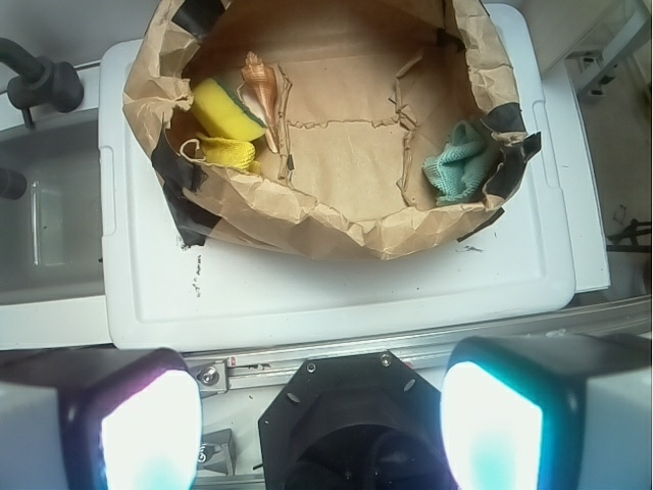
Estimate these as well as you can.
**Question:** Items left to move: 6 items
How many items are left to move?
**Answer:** There are 6 items left to move.

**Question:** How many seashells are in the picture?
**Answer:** One seashell

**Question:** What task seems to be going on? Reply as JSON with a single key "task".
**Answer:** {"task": "putting items into or taking items out of a paper bag"}

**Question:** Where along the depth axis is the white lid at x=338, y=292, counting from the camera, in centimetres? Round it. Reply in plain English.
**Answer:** The depth is 30cm.

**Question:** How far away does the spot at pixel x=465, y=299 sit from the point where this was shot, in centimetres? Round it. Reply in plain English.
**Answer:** I'd estimate 30cm.

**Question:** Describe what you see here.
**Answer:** An open brown paper bag patched with black tape sits on a white plastic surface beside a grey sink, holding a few small items, with parts of a gripper in the foreground.

